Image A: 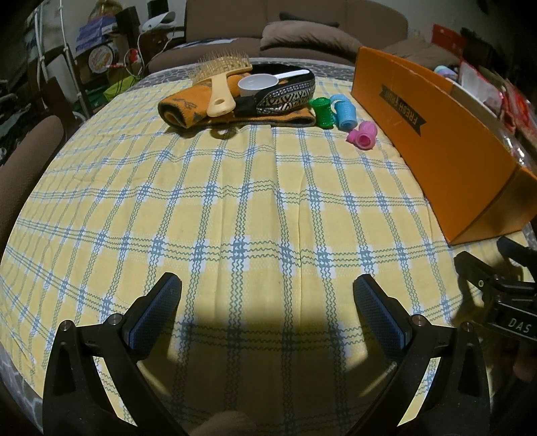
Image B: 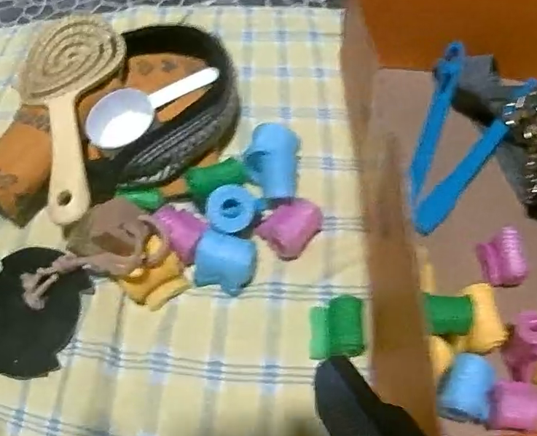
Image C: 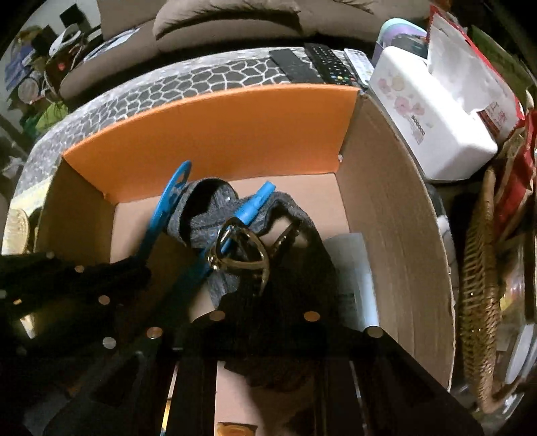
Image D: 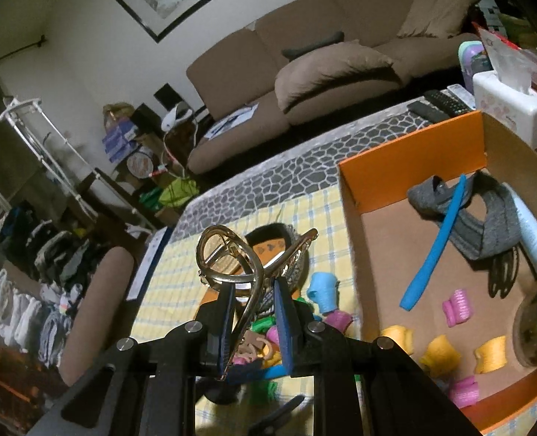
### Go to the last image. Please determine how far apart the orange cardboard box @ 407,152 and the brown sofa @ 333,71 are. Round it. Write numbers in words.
seventy-one centimetres

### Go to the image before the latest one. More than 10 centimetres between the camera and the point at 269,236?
yes

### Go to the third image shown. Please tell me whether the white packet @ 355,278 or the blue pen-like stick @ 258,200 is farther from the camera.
the blue pen-like stick

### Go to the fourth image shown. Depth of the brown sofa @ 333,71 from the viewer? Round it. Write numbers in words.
seventy-four centimetres

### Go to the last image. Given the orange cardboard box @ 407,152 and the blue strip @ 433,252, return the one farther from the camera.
the orange cardboard box

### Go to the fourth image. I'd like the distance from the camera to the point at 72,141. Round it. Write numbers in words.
one hundred thirty-one centimetres

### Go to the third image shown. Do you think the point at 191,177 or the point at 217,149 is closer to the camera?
the point at 217,149

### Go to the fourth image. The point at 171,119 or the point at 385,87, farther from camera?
the point at 171,119

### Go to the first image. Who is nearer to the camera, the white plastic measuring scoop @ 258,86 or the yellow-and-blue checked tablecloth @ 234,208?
the yellow-and-blue checked tablecloth

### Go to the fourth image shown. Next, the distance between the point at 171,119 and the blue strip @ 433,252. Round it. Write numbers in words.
one hundred thirty-eight centimetres

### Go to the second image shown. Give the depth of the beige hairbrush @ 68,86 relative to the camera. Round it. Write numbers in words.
twenty-eight centimetres

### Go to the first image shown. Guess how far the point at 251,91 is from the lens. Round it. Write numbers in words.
nineteen centimetres

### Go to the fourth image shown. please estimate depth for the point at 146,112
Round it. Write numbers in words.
one hundred fifty centimetres

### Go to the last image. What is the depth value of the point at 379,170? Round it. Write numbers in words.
twenty-six centimetres

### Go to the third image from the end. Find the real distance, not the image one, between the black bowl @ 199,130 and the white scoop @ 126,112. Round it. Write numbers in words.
five centimetres

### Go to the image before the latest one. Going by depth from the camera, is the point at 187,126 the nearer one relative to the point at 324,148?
yes

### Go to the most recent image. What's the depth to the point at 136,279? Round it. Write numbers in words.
eighty-seven centimetres

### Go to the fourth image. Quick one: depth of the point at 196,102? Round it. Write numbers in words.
one hundred sixty centimetres

